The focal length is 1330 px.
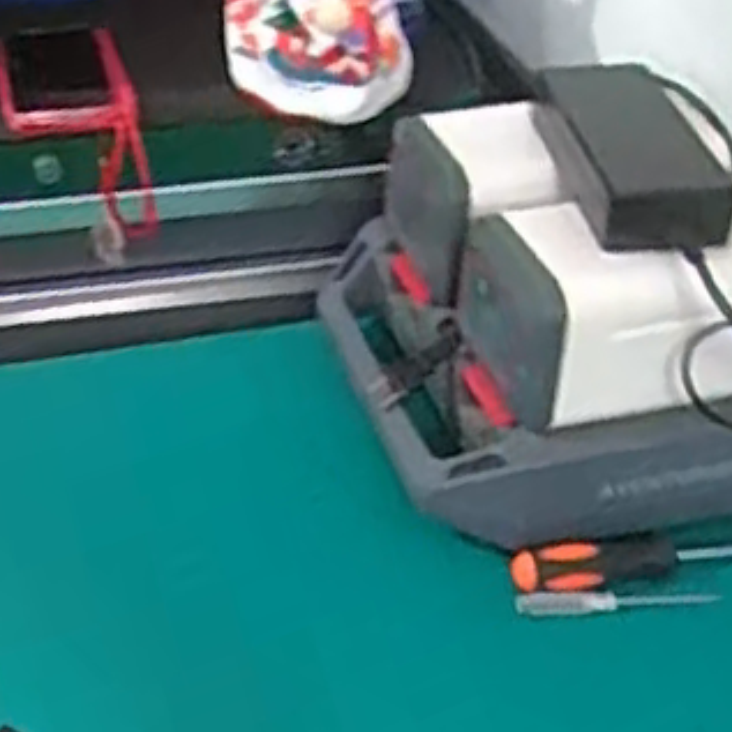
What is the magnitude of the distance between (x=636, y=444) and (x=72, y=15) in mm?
596

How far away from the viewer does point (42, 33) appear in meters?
1.03

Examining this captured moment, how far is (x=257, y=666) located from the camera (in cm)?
108.0

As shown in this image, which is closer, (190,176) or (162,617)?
(190,176)

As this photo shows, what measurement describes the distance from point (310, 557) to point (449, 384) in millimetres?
285

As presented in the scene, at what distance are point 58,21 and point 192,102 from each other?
19.0cm

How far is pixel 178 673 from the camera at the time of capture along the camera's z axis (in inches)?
42.29

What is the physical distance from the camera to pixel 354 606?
1.07 meters

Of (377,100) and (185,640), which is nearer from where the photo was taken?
(377,100)

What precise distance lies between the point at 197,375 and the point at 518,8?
17.11 inches

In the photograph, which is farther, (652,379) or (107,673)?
(107,673)

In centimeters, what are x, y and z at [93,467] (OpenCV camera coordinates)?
(-21.0, 7.8, 101.1)

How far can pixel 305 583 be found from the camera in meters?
1.07

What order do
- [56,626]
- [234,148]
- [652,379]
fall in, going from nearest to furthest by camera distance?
[652,379]
[234,148]
[56,626]

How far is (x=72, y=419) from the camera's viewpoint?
3.231ft

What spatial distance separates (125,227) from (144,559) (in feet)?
0.89

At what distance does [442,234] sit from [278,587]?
1.179ft

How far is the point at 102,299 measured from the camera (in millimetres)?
1004

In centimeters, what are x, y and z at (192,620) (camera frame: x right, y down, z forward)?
(-14.0, 20.6, 107.0)

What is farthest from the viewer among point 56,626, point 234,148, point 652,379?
point 56,626

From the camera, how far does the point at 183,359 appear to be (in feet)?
3.19

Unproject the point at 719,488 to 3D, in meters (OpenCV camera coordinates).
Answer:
(0.202, 0.071, 0.788)

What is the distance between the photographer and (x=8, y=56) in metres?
1.02
